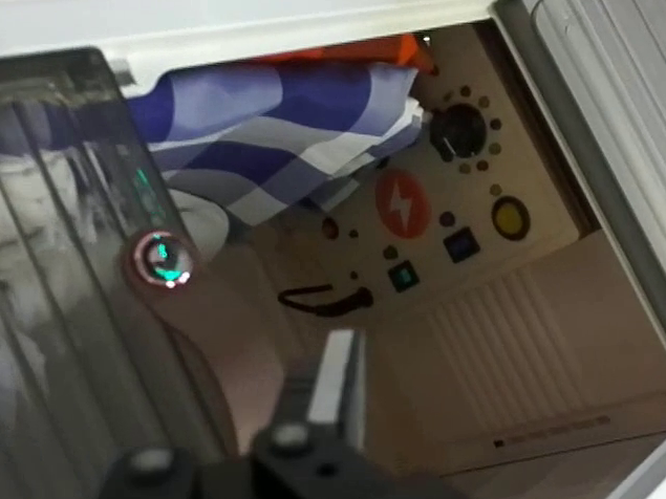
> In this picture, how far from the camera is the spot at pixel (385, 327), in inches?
19.2
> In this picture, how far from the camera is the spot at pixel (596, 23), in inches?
12.6
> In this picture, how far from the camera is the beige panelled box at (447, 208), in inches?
16.0
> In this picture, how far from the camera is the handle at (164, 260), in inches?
8.4
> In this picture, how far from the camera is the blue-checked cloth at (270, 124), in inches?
13.2
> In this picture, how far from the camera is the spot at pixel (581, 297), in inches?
15.4
